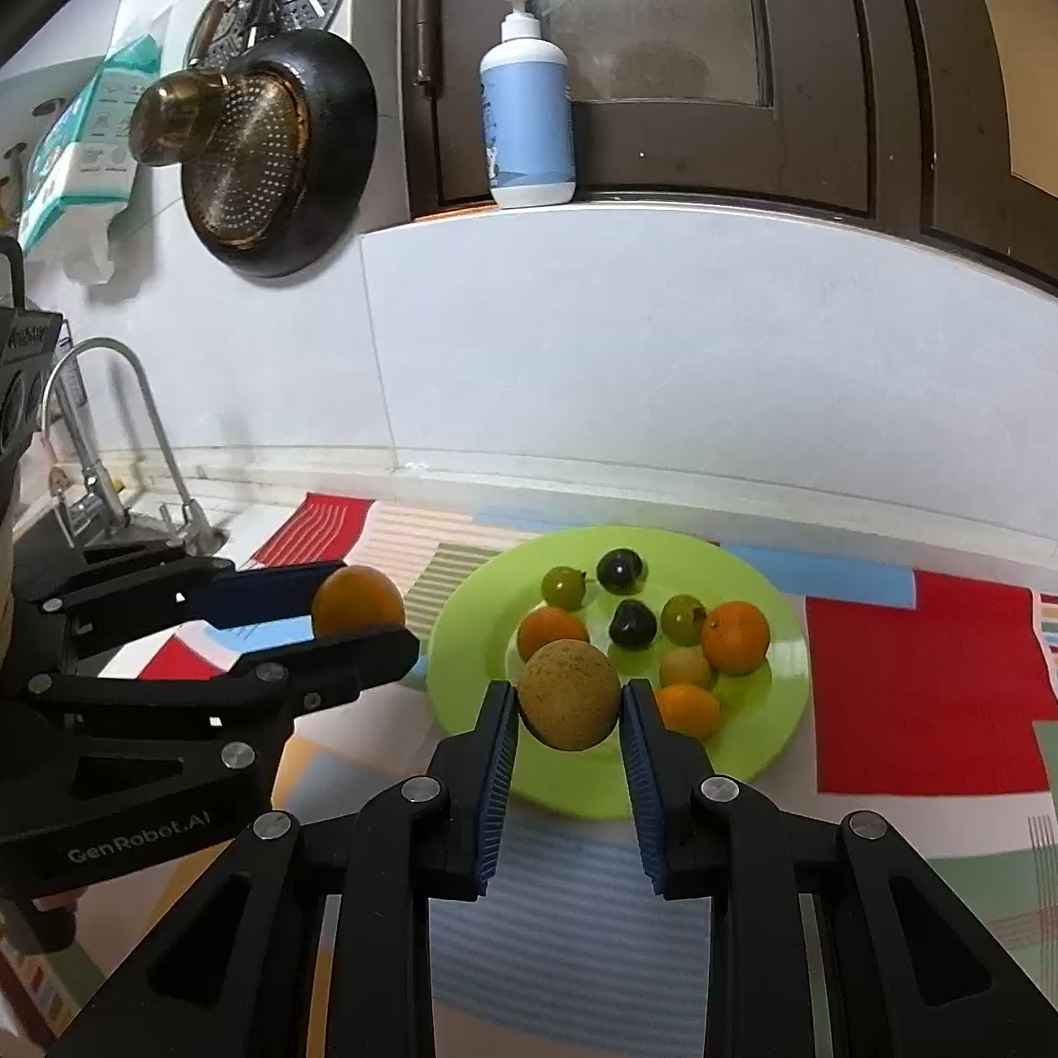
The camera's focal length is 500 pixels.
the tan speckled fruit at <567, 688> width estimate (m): 0.02
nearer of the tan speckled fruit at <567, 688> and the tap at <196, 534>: tan speckled fruit
